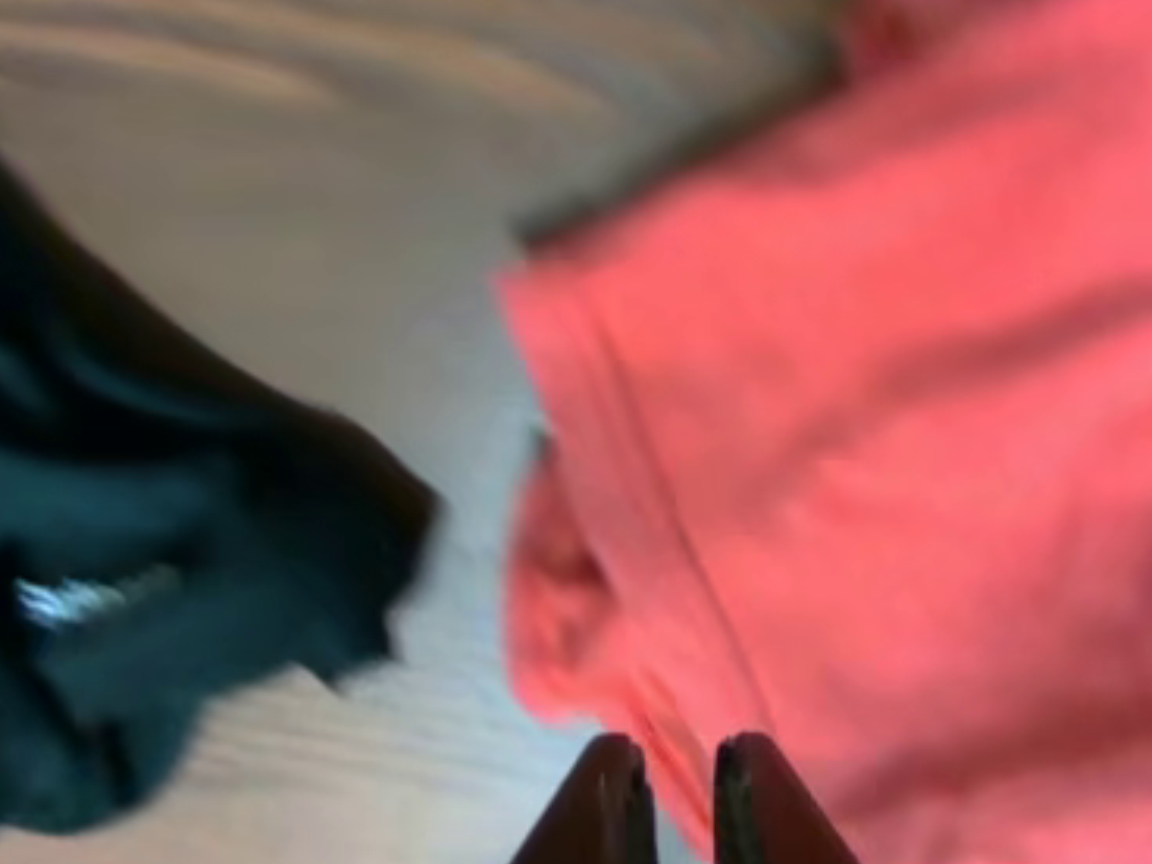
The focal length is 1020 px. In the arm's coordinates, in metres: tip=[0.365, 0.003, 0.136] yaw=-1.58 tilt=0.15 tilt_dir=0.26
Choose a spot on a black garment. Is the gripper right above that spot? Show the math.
Black garment: at (20, 543)
Going straight down, the gripper lands at: (705, 388)
Gap right in the picture ~ -0.161 m
Gap up in the picture ~ -0.039 m
Picture right, in the arm's axes = (cos(yaw), sin(yaw)) = (cos(-1.58), sin(-1.58)) = (-0.009, -1.000)
Picture up, in the arm's axes = (-sin(yaw), cos(yaw)) = (1.000, -0.009)
Move = gap right * picture right + gap up * picture up = -0.161 * (-0.009, -1.000) + (-0.039) * (1.000, -0.009) = (-0.038, 0.161) m
New position = tip + move = (0.365, 0.003) + (-0.038, 0.161) = (0.327, 0.164) m
Length of the move = sqrt((-0.038)**2 + 0.161**2) = 0.165 m
Lined up (within 0.02 m)? 0.165 >= 0.02, so no
